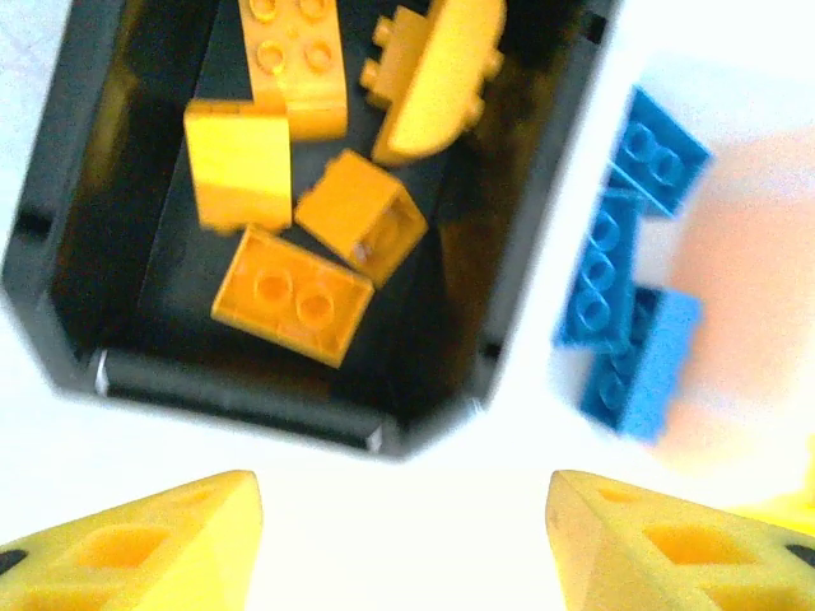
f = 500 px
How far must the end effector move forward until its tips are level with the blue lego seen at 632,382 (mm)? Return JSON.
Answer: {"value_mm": 104}
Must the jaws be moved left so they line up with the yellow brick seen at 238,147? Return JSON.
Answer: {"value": true}
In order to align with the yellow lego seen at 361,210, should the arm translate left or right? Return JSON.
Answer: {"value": "left"}
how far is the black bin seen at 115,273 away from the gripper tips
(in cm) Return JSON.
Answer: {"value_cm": 11.6}
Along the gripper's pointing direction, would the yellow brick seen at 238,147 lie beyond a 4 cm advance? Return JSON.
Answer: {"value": true}
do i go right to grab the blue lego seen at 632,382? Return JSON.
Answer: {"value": true}
